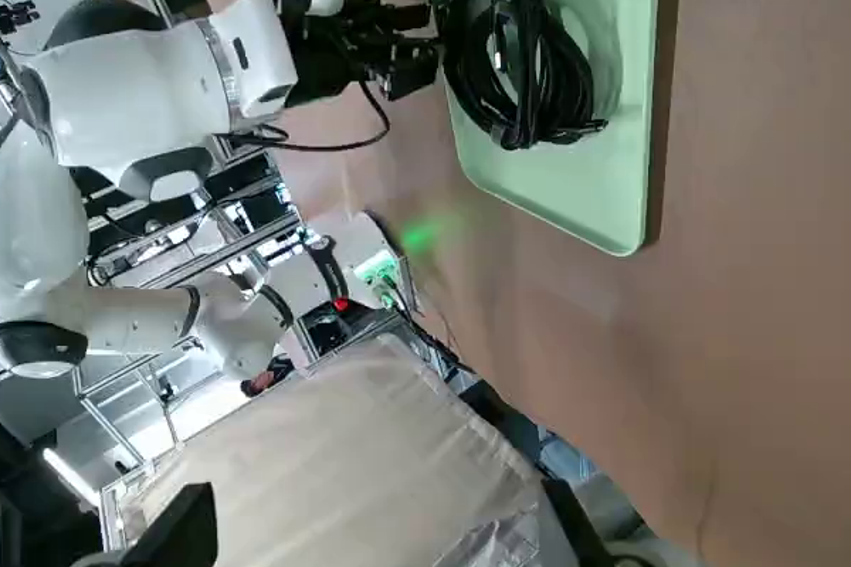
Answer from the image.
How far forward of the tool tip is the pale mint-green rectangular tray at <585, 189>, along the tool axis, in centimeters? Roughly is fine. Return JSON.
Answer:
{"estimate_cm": 37}
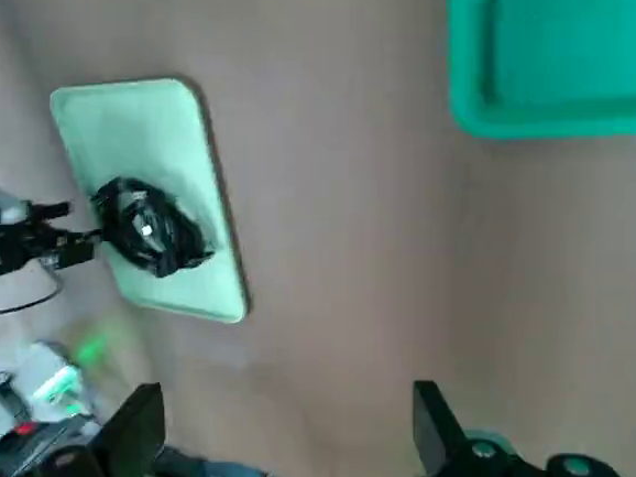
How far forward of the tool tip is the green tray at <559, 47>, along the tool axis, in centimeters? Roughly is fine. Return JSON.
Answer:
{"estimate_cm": 23}
